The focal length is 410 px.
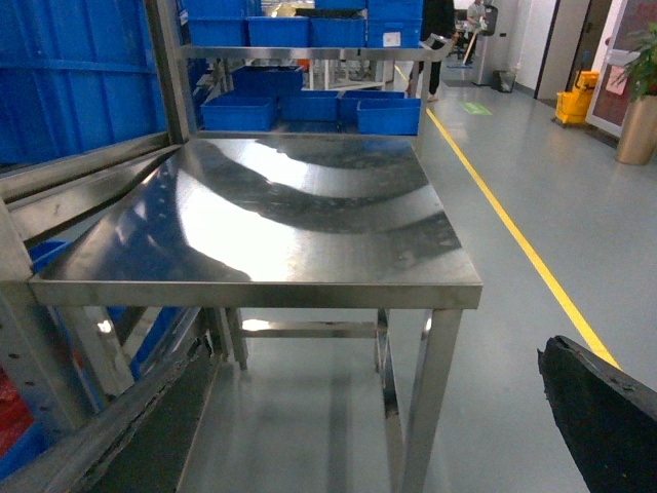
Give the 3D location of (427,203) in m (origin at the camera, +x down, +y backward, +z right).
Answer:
(-0.088, -0.698, 0.156)

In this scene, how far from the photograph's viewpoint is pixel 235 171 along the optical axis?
844 millimetres

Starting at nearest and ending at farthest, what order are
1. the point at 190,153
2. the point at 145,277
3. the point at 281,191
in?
the point at 145,277 → the point at 281,191 → the point at 190,153

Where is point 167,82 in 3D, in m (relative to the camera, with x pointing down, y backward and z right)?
(-0.399, -0.946, -0.385)

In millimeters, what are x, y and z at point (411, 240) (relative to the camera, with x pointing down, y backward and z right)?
(-21, -585, 107)

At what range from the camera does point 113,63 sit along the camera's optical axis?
2.745 feet

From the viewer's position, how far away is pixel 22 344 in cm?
50.0

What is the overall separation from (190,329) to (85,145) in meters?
0.618

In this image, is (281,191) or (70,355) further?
(281,191)

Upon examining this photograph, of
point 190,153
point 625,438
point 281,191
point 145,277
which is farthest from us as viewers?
point 190,153

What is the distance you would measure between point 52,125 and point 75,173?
11.5cm

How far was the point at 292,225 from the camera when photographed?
630 mm

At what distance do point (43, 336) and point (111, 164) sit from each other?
372 mm

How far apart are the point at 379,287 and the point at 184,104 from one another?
74.7 centimetres

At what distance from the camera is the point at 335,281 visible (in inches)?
19.60

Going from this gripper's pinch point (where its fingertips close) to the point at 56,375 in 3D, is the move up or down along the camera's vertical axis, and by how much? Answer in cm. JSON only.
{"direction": "down", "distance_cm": 13.9}

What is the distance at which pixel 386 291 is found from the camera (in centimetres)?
49.4

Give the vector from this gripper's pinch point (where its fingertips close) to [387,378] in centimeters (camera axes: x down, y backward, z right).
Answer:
(32.1, -105.3, 13.7)

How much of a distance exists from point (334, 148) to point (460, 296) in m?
0.582

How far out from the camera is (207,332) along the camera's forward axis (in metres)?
1.346

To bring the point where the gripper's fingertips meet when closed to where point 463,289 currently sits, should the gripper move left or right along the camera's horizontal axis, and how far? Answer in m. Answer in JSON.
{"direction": "right", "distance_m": 0.143}

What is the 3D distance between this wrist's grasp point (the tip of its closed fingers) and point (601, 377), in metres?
0.048

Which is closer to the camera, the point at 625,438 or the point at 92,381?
the point at 625,438

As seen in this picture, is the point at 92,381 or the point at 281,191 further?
the point at 281,191

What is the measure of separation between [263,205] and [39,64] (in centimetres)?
41.8

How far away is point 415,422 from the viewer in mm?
646

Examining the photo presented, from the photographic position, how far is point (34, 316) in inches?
19.98
